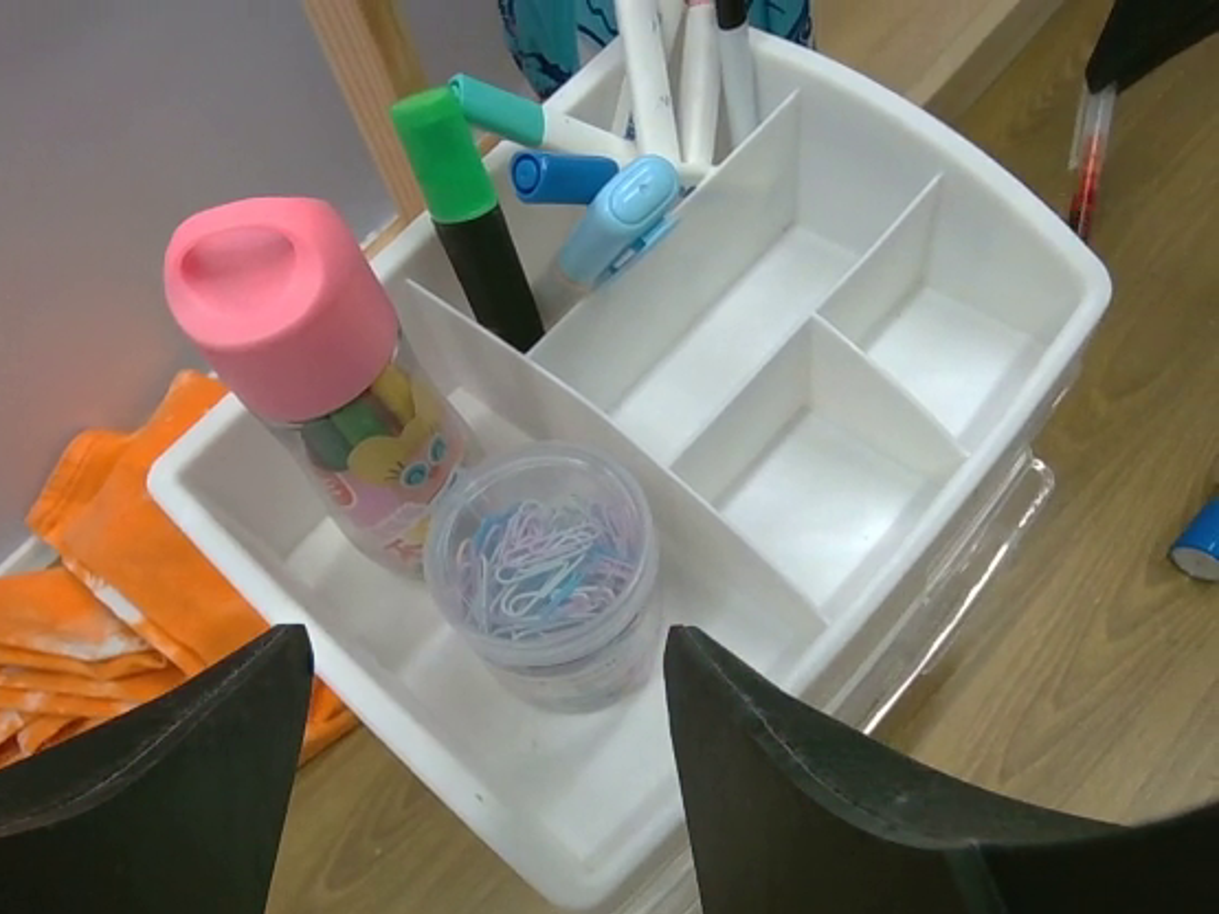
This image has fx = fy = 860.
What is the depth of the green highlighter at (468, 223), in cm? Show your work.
Real size ≈ 2.0 cm
Endpoints: (437, 236), (501, 211)
Size in the image = √((501 − 437)² + (236 − 211)²) = 69 px
Distance from the camera = focal length × real size / size in the image = 860 × 2.0 / 69 = 24.9 cm
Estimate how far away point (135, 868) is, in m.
0.08
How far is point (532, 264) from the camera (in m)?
0.27
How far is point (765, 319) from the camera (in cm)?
29.3
